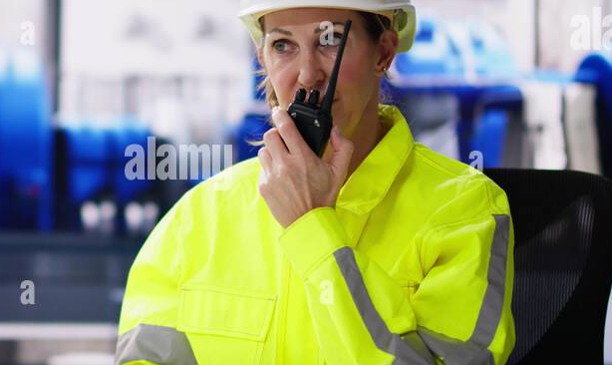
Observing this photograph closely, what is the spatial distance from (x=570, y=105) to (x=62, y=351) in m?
1.95

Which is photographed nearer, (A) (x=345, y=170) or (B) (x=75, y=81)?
(A) (x=345, y=170)

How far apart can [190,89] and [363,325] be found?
254 cm

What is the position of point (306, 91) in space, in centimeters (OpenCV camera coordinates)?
(0, -14, 189)

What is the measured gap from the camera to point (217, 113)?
4.16 meters

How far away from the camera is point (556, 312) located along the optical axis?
216cm

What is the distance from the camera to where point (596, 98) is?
4.30m

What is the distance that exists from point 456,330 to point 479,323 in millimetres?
39

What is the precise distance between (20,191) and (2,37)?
21.5 inches

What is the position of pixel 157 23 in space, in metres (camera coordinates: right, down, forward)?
(-0.51, -0.55, 4.19)

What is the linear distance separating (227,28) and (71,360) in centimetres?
128

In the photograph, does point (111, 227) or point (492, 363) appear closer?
point (492, 363)

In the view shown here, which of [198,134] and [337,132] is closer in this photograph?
[337,132]

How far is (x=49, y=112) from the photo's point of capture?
13.7ft

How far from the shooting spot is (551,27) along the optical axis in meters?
4.32

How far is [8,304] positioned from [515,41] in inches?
77.8

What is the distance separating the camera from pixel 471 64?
4271mm

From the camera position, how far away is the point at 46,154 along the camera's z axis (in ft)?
13.9

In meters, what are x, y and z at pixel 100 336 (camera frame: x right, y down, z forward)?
(-0.72, 0.54, 4.25)

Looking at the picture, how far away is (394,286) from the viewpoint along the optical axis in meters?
1.78

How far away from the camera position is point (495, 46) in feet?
14.1
